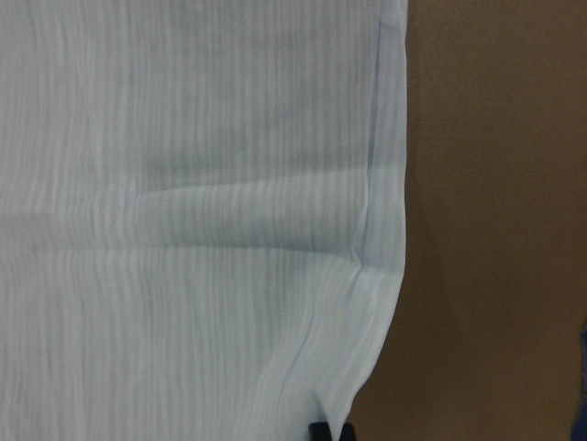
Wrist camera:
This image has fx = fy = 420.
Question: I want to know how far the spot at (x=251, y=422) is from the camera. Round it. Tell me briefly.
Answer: The z-distance from the camera to the spot at (x=251, y=422) is 0.19 metres.

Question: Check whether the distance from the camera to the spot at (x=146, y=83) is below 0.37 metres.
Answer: yes

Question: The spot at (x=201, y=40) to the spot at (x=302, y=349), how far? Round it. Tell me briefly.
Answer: The real-world distance between the spot at (x=201, y=40) and the spot at (x=302, y=349) is approximately 0.15 metres.

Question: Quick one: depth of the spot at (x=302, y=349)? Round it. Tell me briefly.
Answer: The distance between the lens and the spot at (x=302, y=349) is 0.19 metres.

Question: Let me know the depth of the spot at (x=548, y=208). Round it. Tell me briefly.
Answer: The distance from the camera to the spot at (x=548, y=208) is 0.19 metres.

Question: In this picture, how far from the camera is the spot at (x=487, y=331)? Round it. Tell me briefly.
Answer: The depth of the spot at (x=487, y=331) is 0.19 metres.

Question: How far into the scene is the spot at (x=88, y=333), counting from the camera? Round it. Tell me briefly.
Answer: From where the picture was taken, the spot at (x=88, y=333) is about 0.21 metres away.

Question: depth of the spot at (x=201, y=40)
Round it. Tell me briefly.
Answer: In camera coordinates, the spot at (x=201, y=40) has a depth of 0.20 metres.

